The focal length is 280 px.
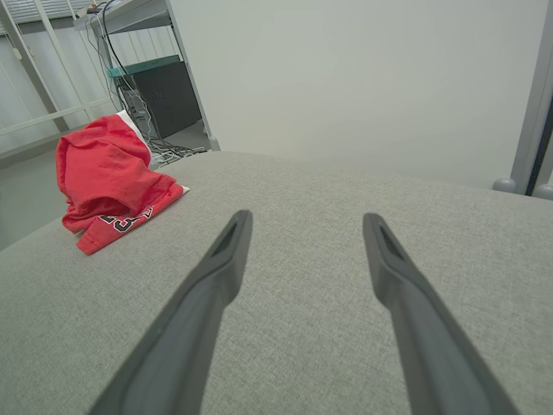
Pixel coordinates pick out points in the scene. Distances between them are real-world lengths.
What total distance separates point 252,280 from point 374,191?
0.614 ft

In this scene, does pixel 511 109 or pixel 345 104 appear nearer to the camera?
pixel 511 109

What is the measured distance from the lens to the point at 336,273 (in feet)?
0.747

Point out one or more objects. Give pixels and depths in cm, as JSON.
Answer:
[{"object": "garment", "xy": [108, 178], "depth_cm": 35.9}]

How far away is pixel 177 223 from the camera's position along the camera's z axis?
35.6cm

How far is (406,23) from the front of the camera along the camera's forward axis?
19.08 inches

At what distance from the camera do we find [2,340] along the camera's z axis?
26.9 centimetres

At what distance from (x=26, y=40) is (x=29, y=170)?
3.221 ft

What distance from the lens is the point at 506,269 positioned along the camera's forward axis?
193 millimetres

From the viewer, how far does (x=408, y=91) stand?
1.779 feet

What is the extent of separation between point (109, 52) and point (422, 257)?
6.615 ft

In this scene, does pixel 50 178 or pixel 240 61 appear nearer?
pixel 240 61

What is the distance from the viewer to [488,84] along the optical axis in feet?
1.453

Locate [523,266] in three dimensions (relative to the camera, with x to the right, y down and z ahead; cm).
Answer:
(19.0, 4.6, 19.1)

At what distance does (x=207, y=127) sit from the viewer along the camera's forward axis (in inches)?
43.30

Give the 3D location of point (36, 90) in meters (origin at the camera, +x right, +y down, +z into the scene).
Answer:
(-1.914, -0.936, 2.373)

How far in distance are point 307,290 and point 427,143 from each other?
500mm

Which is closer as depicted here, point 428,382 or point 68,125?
point 428,382
